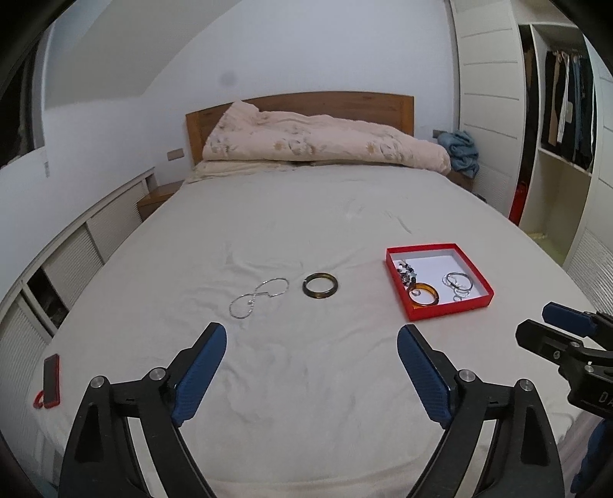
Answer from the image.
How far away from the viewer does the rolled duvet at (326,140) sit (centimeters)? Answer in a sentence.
The rolled duvet at (326,140) appears at a camera distance of 128.1 centimeters.

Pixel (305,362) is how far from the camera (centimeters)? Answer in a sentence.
The estimated depth of pixel (305,362) from the camera is 35.7 centimeters.

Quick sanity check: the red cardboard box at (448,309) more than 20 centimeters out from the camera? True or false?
True.

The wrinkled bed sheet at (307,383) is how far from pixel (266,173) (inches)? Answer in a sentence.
Measured point to point, pixel (266,173) and the wrinkled bed sheet at (307,383) are 49.3 inches apart.

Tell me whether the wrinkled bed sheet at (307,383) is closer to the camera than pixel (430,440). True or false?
False.

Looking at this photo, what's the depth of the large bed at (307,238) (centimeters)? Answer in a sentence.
The z-distance from the camera to the large bed at (307,238) is 67.5 centimeters.

